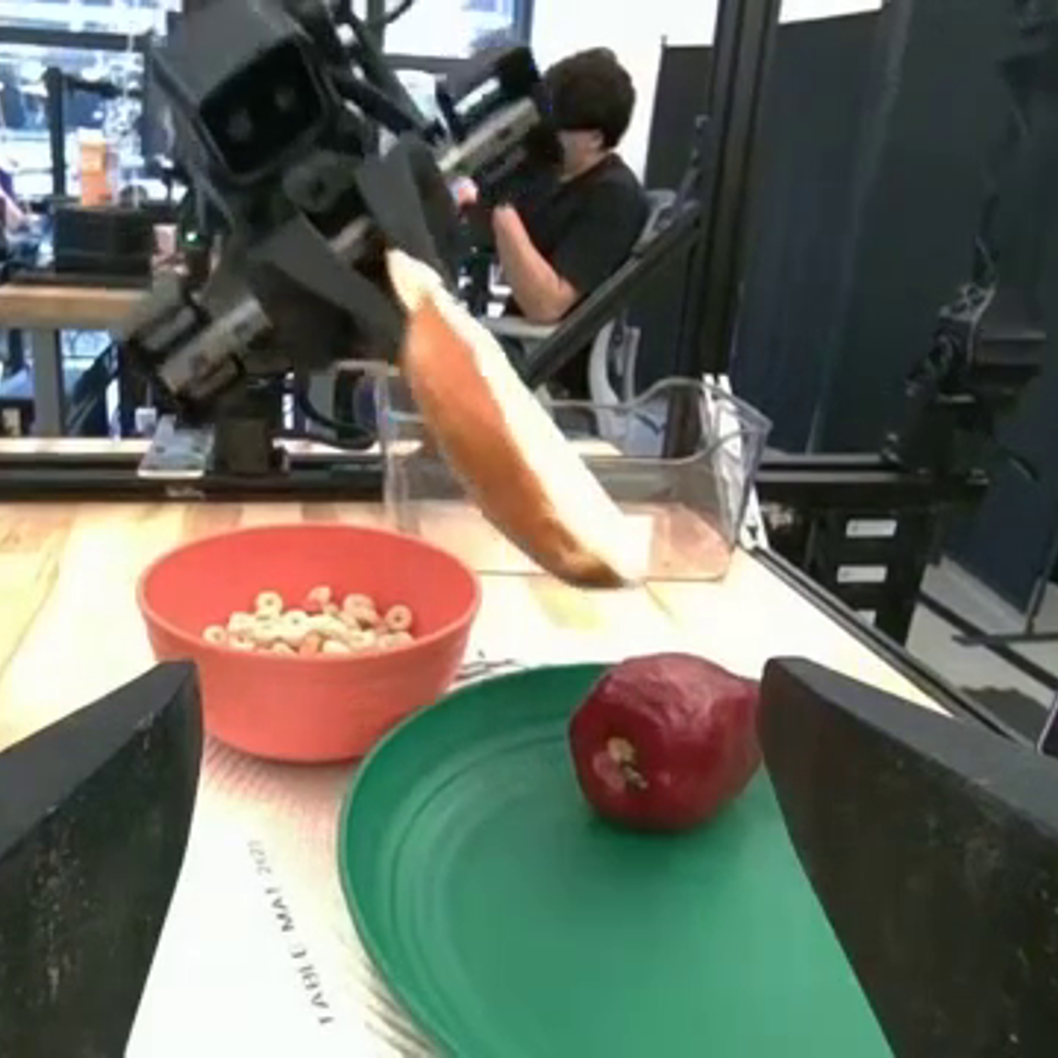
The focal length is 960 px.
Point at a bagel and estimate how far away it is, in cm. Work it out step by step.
Position in the image: (542, 498)
Opposite edges: (410, 318), (605, 586)
Size in pixels = sqrt((605 - 410)**2 + (586 - 318)**2) = 331 px
True size ~ 9.0 cm
Depth = focal length * true size / size in pixels = 960 * 9.0 / 331 = 26.1 cm
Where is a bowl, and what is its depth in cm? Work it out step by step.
Position in the image: (307, 709)
Opposite edges: (151, 643), (465, 643)
Size in pixels = 465 - 151 = 314 px
True size ~ 12.5 cm
Depth = focal length * true size / size in pixels = 960 * 12.5 / 314 = 38.2 cm
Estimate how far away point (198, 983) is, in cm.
29.8
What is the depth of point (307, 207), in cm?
34.1
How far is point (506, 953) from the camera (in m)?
0.306
